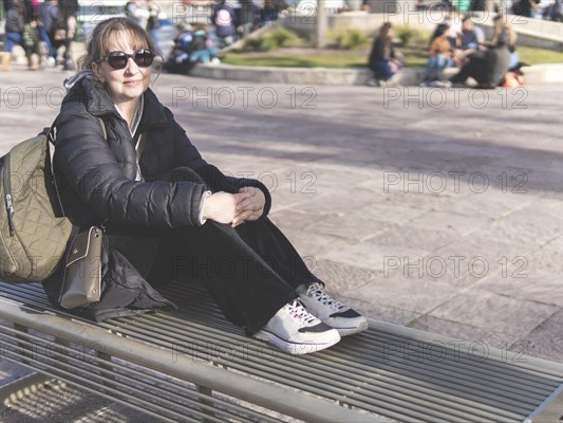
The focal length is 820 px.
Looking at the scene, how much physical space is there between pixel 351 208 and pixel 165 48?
53.6ft

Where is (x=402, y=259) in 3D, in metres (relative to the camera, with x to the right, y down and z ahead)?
(0.82, 0.32, 5.49)

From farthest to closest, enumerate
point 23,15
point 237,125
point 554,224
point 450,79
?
1. point 23,15
2. point 450,79
3. point 237,125
4. point 554,224

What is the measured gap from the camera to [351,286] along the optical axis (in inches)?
197

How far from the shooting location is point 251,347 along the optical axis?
286 cm

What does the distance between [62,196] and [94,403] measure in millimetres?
1030

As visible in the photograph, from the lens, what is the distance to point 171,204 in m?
2.89

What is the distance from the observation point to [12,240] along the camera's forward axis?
9.83 feet

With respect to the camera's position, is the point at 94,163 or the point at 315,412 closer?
the point at 315,412

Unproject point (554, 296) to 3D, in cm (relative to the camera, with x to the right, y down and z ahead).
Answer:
(160, 50, 479)

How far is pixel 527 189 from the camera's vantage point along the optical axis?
7.41 m

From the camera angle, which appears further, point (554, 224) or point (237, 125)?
point (237, 125)

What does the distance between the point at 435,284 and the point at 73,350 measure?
8.46 feet

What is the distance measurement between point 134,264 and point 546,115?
984 centimetres

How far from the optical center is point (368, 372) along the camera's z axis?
2651 millimetres

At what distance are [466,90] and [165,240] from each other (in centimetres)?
1294

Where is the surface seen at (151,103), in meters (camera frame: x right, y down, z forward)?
(-0.55, -0.46, 3.44)

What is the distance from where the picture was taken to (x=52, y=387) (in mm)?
3836

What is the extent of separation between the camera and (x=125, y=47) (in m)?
3.30

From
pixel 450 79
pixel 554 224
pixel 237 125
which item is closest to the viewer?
pixel 554 224

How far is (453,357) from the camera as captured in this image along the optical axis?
273cm

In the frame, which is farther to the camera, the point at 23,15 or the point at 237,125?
the point at 23,15

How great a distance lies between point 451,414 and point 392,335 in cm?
61
